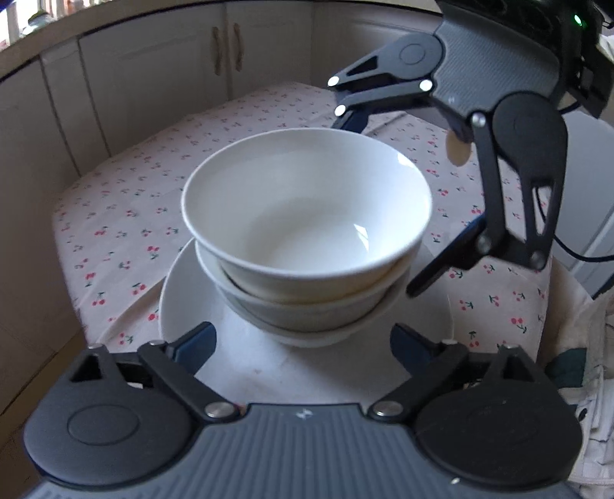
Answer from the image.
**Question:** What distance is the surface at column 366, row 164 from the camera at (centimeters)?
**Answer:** approximately 14.9 centimeters

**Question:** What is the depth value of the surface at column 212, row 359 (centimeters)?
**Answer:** approximately 17.0 centimeters

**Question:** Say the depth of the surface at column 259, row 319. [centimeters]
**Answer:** approximately 12.6 centimeters

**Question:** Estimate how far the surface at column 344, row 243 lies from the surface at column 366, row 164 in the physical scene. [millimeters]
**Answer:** approximately 46 millimeters

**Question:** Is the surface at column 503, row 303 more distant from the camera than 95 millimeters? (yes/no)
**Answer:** yes

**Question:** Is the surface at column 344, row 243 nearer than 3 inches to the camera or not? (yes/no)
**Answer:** no

